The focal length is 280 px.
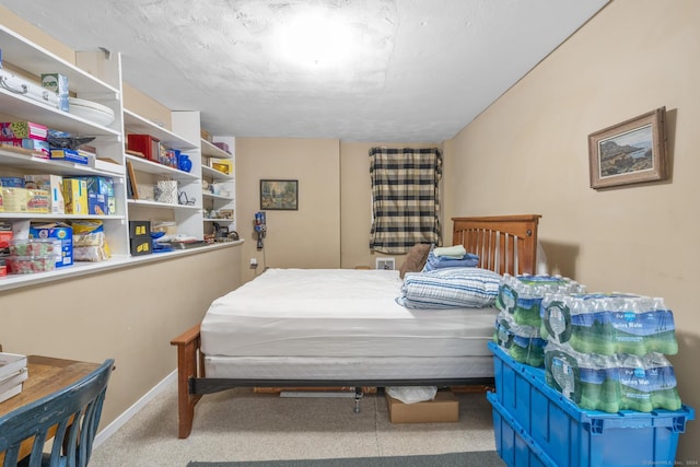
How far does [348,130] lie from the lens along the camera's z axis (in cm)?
365

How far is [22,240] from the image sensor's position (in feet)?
4.59

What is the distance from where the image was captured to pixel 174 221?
309cm

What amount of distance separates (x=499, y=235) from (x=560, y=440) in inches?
57.2

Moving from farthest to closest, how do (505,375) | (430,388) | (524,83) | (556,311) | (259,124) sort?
(259,124), (524,83), (430,388), (505,375), (556,311)

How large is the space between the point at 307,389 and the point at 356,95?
2.52 m

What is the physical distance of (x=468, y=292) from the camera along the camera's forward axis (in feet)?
5.77

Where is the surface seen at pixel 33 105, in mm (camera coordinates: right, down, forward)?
(-1625, -657, 1451)

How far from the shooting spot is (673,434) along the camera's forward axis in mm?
1041

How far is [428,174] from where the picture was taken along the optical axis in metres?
4.17

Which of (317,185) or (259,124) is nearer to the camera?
(259,124)

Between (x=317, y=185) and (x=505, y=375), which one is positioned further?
(x=317, y=185)

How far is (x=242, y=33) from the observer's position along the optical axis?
5.74 ft

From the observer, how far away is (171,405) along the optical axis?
2045 mm

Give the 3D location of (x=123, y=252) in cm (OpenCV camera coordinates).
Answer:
(-161, 13, 200)

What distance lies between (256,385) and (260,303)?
1.60 feet

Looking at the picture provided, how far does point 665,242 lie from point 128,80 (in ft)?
12.1

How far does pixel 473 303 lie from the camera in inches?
69.5

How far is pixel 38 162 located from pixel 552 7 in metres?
2.88

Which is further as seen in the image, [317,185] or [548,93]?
[317,185]

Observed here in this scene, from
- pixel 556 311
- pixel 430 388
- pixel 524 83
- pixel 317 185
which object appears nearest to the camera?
pixel 556 311

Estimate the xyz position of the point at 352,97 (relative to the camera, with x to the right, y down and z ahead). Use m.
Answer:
(0.03, -1.28, 2.67)

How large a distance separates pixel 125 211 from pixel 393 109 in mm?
2524
